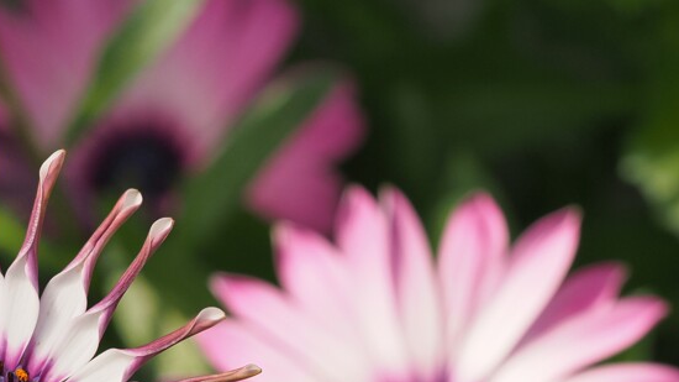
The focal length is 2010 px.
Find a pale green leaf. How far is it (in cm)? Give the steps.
Position in the image: (249, 151)
Edges: (178, 234), (316, 71)
Size in pixels = sqrt((316 - 178)^2 + (234 - 71)^2) = 214 px
Actual size ≈ 2.9 cm
Distance from the camera = focal length * actual size / size in pixels = 2010 * 2.9 / 214 = 27.2 cm
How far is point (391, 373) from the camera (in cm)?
24.4
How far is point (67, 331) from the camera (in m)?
0.186
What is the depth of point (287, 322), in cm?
23.9
